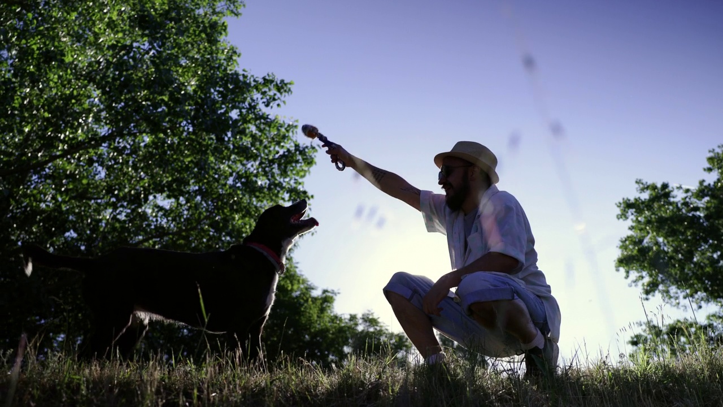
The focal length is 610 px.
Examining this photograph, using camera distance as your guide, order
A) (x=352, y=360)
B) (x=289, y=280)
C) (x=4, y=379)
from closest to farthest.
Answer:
1. (x=4, y=379)
2. (x=352, y=360)
3. (x=289, y=280)

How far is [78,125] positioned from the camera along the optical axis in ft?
49.3

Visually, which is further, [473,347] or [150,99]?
[150,99]

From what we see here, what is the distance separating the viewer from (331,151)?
611 centimetres

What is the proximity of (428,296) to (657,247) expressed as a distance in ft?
85.0

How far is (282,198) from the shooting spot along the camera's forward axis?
16.6 metres

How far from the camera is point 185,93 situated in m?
15.2

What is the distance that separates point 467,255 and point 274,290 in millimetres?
2471

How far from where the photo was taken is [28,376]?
12.1 ft

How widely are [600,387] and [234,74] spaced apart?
46.0 feet

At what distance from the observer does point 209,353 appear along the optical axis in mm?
4223

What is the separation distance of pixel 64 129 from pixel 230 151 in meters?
4.02

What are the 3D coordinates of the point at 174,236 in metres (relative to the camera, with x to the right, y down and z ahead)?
(-5.17, 0.90, 16.80)

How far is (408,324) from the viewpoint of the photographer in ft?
15.9

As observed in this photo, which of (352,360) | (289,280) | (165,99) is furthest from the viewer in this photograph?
(289,280)

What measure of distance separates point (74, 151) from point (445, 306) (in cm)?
1286

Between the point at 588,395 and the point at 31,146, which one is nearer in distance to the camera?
the point at 588,395

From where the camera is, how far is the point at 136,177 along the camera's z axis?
16359 millimetres

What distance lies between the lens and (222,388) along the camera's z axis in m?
3.72

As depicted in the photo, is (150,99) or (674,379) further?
(150,99)

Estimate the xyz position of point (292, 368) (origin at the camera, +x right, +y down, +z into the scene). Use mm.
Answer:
(-494, 1176, 4328)

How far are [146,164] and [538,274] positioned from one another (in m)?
13.2

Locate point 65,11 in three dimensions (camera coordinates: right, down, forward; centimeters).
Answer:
(-716, -464, 1467)
